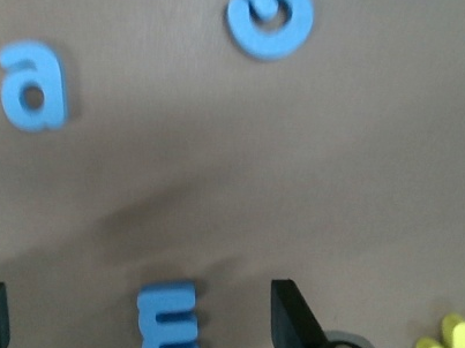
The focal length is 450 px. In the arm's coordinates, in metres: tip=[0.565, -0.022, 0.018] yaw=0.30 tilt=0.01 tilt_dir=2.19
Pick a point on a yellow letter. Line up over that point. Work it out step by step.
Yellow letter: pixel (464, 342)
Where the gripper would land: (144, 261)
Gap right in the picture: about 0.134 m
Gap up in the picture: about -0.036 m
Picture right, in the arm's axes = (cos(yaw), sin(yaw)) = (cos(0.30), sin(0.30)) = (0.955, 0.296)
Picture up, in the arm's axes = (-sin(yaw), cos(yaw)) = (-0.296, 0.955)
Move = gap right * picture right + gap up * picture up = 0.134 * (0.955, 0.296) + (-0.036) * (-0.296, 0.955) = (0.139, 0.005) m
Target = tip + move = (0.565, -0.022) + (0.139, 0.005) = (0.704, -0.017) m
Distance to move = sqrt(0.139^2 + 0.005^2) = 0.139 m
Lined up already (within 0.02 m)? 0.139 >= 0.02, so no
